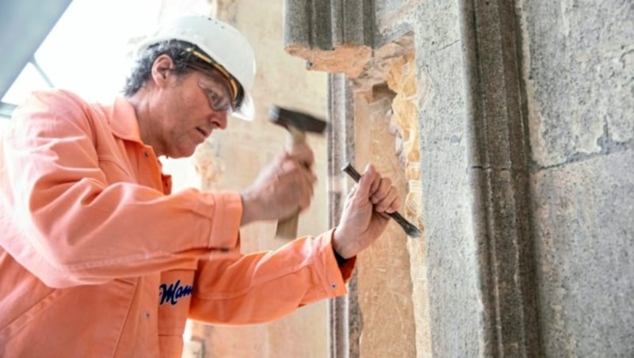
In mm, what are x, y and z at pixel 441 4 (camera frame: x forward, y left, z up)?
(1130, -261, 368)

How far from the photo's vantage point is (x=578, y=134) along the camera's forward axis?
37.2 inches

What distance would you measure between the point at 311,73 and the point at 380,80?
191cm

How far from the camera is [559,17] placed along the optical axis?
99cm

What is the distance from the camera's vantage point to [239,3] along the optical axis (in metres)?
3.26

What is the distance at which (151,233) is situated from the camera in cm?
101

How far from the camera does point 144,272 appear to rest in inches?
41.1

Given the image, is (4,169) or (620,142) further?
(4,169)

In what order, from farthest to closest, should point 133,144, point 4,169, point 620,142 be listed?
point 133,144 → point 4,169 → point 620,142

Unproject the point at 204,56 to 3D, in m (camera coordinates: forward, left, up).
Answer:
(1.49, 0.31, 0.34)

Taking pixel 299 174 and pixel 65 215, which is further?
pixel 299 174

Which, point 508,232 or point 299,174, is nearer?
point 508,232

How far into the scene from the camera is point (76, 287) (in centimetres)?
120

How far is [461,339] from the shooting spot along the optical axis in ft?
3.25

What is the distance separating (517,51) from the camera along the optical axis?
3.45 feet

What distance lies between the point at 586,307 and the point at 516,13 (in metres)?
0.57

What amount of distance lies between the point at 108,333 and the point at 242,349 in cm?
194

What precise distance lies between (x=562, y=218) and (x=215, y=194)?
2.17 ft

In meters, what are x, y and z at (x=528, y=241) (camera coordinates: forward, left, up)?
(1.00, -0.39, -0.12)

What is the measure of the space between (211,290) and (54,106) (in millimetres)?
769

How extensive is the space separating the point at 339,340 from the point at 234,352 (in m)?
1.39

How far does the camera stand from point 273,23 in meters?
3.39

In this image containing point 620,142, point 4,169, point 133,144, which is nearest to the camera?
point 620,142
